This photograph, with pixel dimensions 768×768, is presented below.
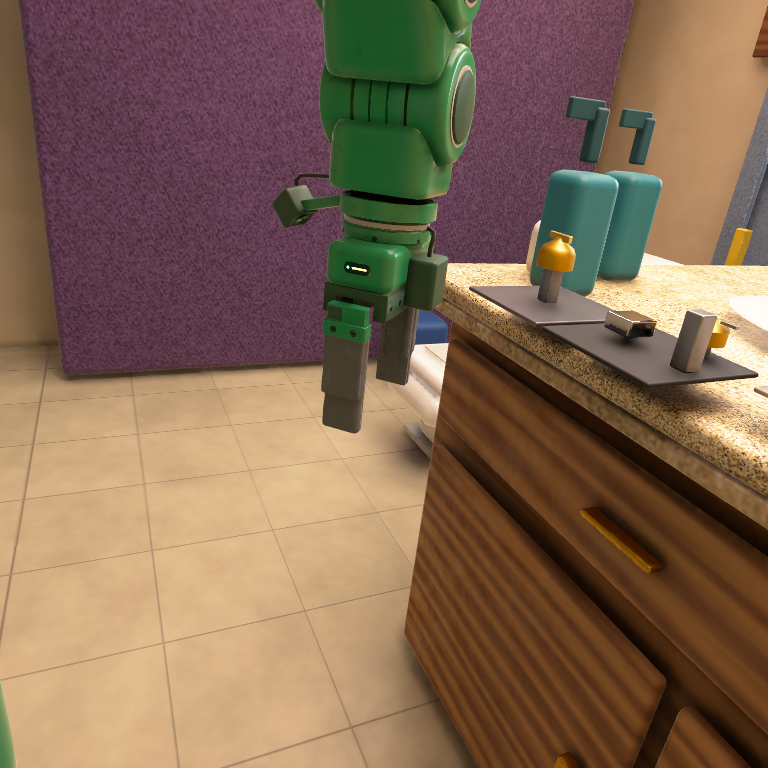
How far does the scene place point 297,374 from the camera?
282.6 cm

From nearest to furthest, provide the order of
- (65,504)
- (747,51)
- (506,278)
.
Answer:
(506,278) → (65,504) → (747,51)

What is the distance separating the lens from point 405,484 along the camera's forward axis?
2.074 meters

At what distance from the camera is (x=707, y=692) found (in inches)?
27.53

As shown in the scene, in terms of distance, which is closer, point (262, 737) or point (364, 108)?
point (364, 108)

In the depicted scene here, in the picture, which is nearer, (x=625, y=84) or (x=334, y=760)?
(x=334, y=760)

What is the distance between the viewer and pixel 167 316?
2.558 m

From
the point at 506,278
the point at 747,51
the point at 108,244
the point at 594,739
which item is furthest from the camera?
the point at 747,51

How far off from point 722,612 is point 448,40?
1.970 ft

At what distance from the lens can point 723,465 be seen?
0.594 meters

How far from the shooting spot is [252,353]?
2776mm

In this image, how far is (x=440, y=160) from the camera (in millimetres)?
398

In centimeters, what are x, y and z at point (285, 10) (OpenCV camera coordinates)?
(-36.6, -138.8, 226.8)

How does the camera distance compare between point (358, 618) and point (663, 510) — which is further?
point (358, 618)

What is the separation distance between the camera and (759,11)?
2679mm

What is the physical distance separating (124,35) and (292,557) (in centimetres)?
185.1

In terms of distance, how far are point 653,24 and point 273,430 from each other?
2.884 m

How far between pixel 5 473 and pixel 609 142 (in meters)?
3.401

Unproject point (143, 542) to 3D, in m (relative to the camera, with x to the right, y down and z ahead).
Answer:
(-0.660, 0.435, 1.673)

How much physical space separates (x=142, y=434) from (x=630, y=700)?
1868mm

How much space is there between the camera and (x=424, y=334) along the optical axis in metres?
2.706

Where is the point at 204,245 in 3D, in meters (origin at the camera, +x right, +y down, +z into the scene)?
(-0.735, -0.567, 2.499)

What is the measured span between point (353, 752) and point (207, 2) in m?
2.357
